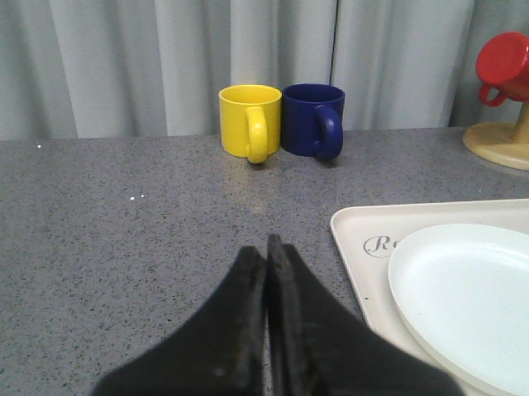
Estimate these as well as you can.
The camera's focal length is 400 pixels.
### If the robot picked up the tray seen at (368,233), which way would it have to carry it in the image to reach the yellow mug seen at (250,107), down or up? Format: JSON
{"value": "up"}

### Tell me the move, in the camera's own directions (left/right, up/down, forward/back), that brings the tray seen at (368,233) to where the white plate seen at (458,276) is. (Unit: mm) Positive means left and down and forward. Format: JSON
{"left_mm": -65, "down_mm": 31, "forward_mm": -58}

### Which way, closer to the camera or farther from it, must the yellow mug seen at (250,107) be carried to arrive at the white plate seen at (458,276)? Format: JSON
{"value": "closer"}

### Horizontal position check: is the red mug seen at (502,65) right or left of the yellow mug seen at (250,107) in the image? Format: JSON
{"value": "right"}

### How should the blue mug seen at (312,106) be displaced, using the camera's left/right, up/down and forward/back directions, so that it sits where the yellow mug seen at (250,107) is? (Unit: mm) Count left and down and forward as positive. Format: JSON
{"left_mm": 82, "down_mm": 2, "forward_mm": -6}

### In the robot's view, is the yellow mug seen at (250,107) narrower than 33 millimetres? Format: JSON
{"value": false}

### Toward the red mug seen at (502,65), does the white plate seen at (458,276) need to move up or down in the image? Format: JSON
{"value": "up"}

